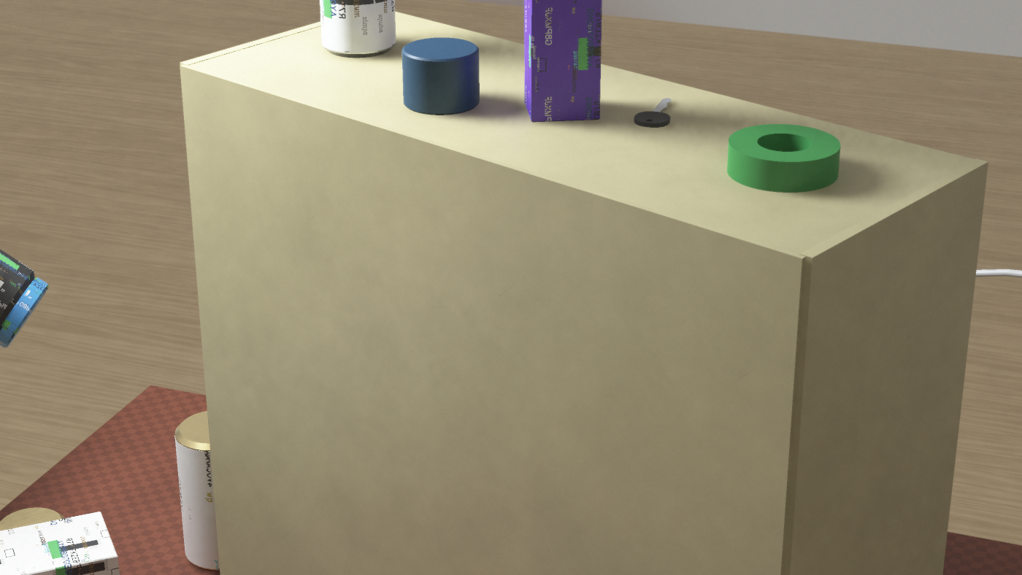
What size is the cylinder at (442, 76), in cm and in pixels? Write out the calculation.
Physical size ≈ 4.9 cm
Edge pixels: (403, 76), (479, 76)
Apparent size = 479 - 403 = 76 px
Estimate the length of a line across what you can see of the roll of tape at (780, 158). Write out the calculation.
Physical size ≈ 6.4 cm
Edge pixels: (728, 158), (839, 158)
Apparent size = 839 - 728 = 111 px
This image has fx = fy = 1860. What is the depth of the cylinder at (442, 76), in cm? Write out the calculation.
Depth = focal length × physical size / apparent size = 1860 × 4.9 / 76 = 119.9 cm
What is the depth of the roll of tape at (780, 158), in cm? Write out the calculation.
Depth = focal length × physical size / apparent size = 1860 × 6.4 / 111 = 107.2 cm
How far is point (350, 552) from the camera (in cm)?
135.1
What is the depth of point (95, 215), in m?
4.525
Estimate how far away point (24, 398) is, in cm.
365.8
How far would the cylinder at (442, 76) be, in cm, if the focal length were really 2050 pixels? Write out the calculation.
Depth = focal length × physical size / apparent size = 2050 × 4.9 / 76 = 132.2 cm
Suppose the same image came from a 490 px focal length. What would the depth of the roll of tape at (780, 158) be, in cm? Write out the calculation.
Depth = focal length × physical size / apparent size = 490 × 6.4 / 111 = 28.3 cm
